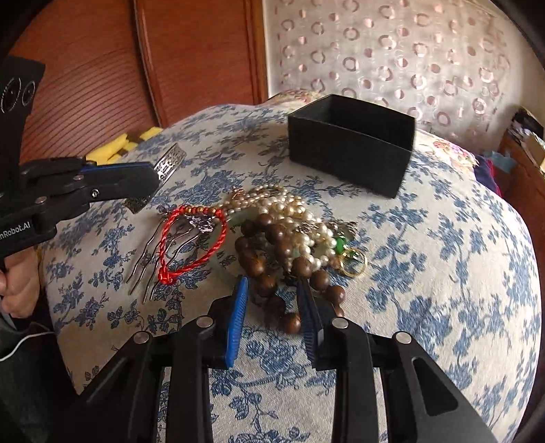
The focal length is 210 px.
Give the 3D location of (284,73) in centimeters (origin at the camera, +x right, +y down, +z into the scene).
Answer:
(12.9, -158.0, 185.3)

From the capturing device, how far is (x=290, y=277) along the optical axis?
0.13 m

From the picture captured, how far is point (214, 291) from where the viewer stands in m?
0.14

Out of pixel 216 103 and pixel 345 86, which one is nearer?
pixel 216 103

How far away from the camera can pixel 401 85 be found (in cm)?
132.1

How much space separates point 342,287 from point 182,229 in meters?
0.14

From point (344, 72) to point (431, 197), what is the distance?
1993 millimetres

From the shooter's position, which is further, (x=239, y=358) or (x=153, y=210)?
(x=153, y=210)

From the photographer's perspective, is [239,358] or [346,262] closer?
[239,358]

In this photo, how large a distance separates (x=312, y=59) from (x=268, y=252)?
220.9cm

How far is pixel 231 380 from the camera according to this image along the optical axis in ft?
0.32

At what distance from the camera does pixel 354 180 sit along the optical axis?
7.94 inches

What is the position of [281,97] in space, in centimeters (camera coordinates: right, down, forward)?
(5.6, -79.4, 119.3)

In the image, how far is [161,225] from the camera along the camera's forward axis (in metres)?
0.18

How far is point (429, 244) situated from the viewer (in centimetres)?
14.9

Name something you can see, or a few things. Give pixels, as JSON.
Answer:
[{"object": "wooden bead strand", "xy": [277, 252]}, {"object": "pearl necklace", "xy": [290, 211]}]

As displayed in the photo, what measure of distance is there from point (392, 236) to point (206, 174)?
203 mm

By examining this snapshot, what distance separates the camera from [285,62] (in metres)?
1.75
